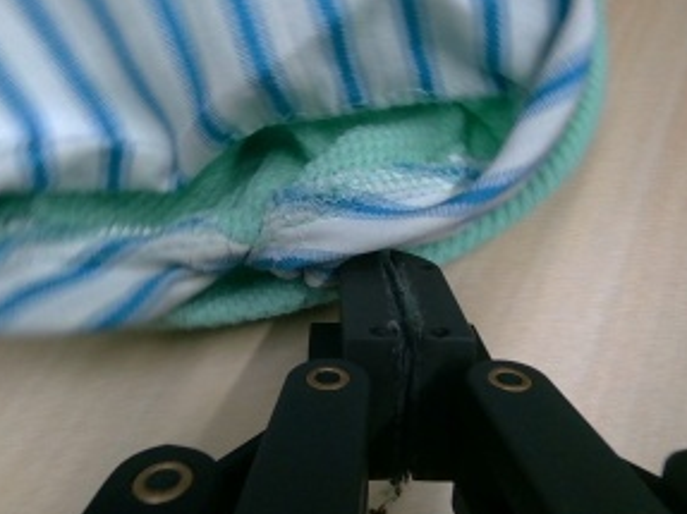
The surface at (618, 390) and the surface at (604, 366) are 0.6 cm apart.
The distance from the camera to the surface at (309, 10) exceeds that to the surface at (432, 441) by 3.1 cm.
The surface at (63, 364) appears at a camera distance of 10.8 cm.
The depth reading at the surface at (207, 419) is 10.6 cm.
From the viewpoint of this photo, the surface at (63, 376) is 10.7 cm away.
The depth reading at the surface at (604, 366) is 11.6 cm.
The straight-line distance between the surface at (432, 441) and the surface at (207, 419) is 5.0 cm.
